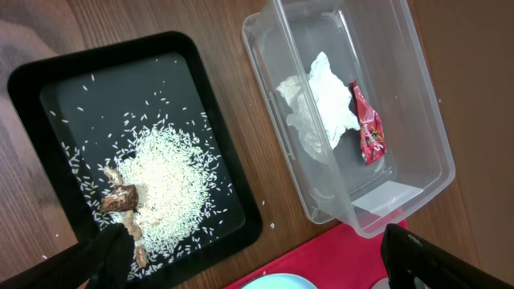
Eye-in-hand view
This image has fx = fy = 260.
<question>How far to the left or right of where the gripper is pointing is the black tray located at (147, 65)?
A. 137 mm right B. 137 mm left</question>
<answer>B. 137 mm left</answer>
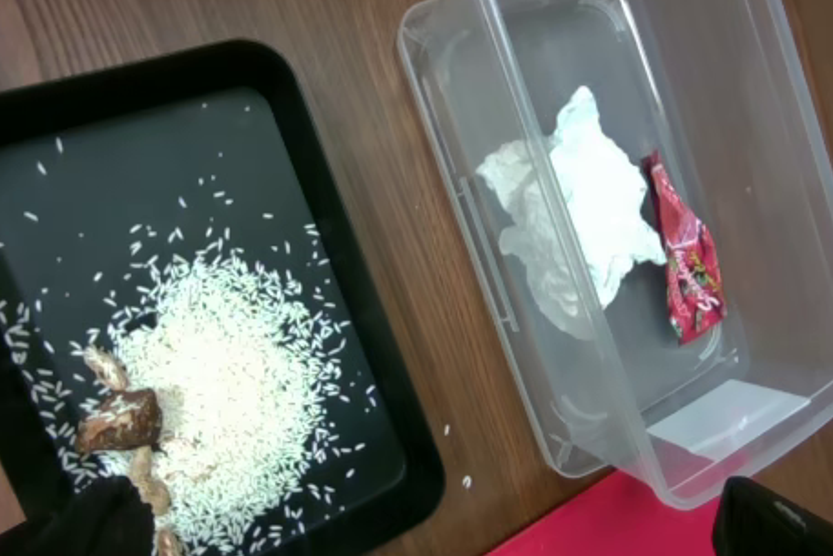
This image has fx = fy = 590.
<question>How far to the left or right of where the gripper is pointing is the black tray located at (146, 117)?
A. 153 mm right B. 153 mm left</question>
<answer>B. 153 mm left</answer>
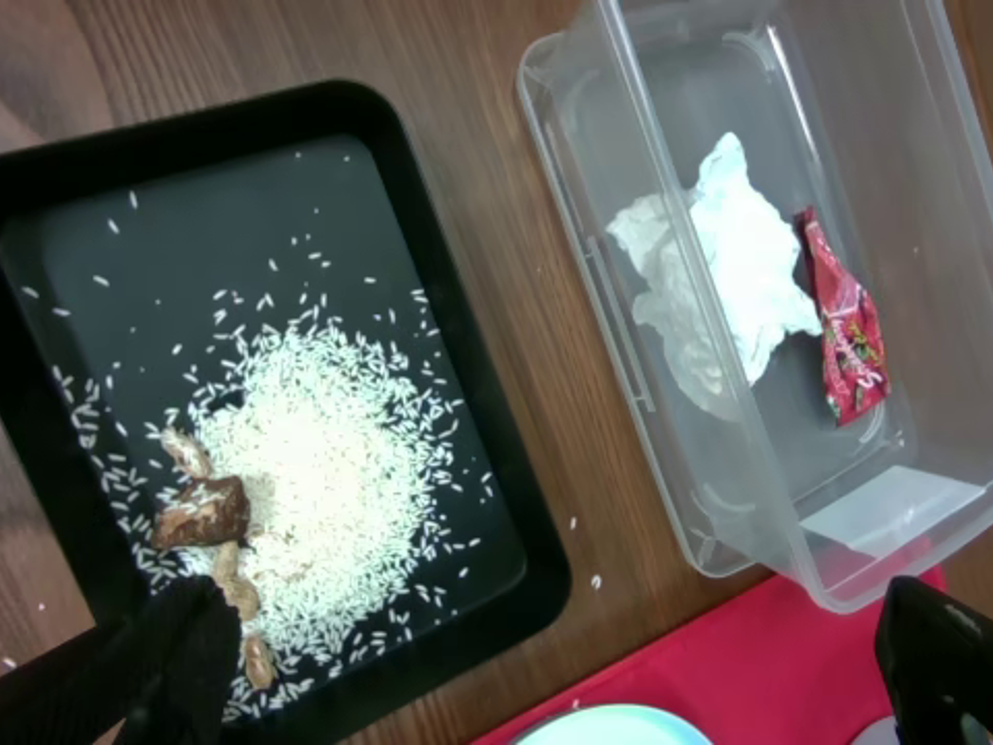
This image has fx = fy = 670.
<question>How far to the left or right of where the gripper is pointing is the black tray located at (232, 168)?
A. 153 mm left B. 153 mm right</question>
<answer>A. 153 mm left</answer>
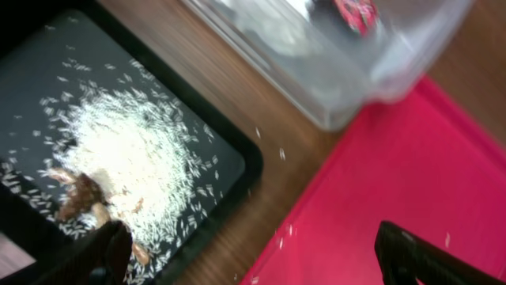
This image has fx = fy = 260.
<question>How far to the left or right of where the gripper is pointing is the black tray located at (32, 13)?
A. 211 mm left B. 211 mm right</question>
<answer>A. 211 mm left</answer>
